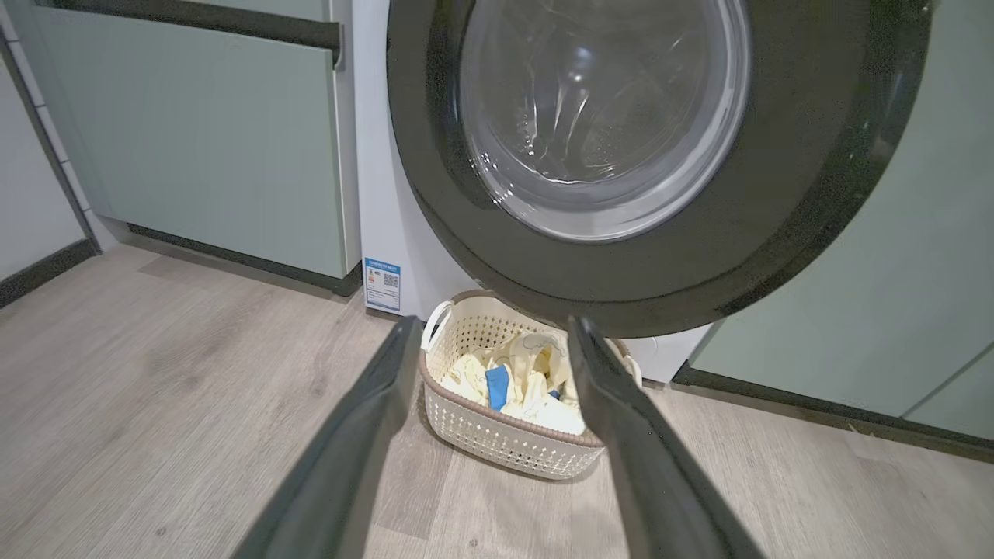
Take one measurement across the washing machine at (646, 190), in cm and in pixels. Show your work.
Actual span ≈ 59.3 cm
Opposite edges: (359, 190), (871, 190)
Span in pixels = 871 − 359 = 512 px
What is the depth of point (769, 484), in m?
0.607
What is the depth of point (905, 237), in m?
0.470
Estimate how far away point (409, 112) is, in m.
0.481
